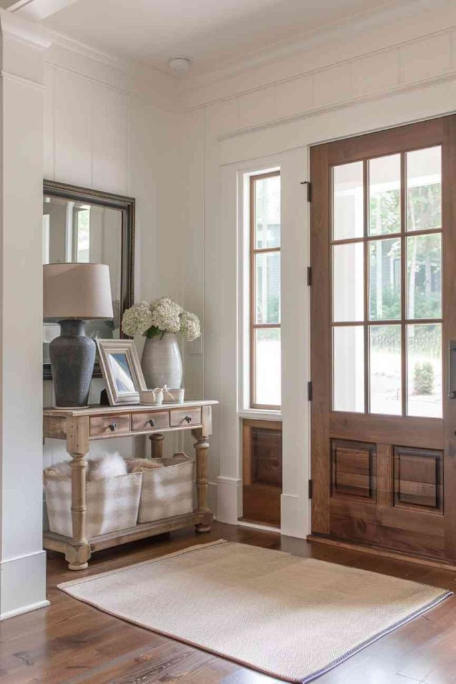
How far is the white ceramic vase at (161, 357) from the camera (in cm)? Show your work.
Edges: (162, 333), (162, 388)
True size ~ 32.2 cm
Size in the image = 388 - 333 = 55 px
Focal length ~ 700 px
Depth = focal length * true size / size in the image = 700 * 32.2 / 55 = 409.8 cm
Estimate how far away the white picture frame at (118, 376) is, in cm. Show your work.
Edges: (114, 339), (130, 405)
True size ~ 38.2 cm
Size in the image = sqrt((130 - 114)**2 + (405 - 339)**2) = 68 px
Depth = focal length * true size / size in the image = 700 * 38.2 / 68 = 393.2 cm
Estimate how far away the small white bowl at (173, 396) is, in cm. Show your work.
Edges: (163, 395), (184, 395)
True size ~ 12.4 cm
Size in the image = 184 - 163 = 21 px
Depth = focal length * true size / size in the image = 700 * 12.4 / 21 = 413.3 cm
